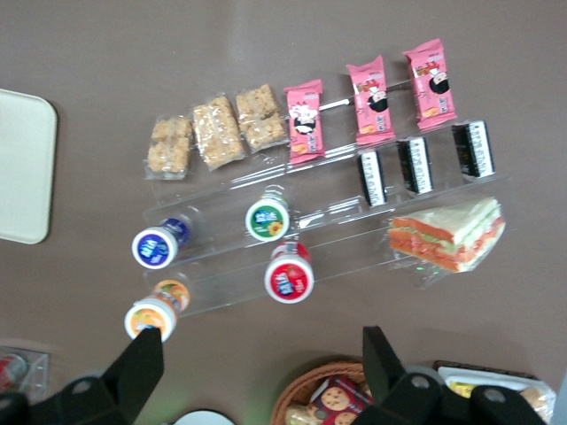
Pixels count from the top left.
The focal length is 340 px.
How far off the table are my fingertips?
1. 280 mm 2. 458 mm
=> 2. 458 mm
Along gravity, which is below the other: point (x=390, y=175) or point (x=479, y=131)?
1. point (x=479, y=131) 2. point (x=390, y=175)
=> 2. point (x=390, y=175)
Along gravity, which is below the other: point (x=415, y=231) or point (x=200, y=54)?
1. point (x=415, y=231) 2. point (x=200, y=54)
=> 2. point (x=200, y=54)
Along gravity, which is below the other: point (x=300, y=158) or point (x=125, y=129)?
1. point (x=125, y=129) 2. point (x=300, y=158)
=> 1. point (x=125, y=129)
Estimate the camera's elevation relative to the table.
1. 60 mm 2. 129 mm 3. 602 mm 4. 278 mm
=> 3. 602 mm
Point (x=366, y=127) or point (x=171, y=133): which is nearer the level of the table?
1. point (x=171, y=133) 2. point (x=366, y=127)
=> 1. point (x=171, y=133)
